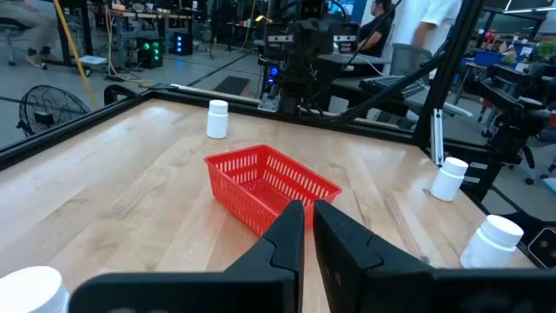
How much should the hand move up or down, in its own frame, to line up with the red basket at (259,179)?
5.0 inches down
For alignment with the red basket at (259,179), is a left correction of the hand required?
Yes
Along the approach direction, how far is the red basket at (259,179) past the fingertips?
12.3 inches
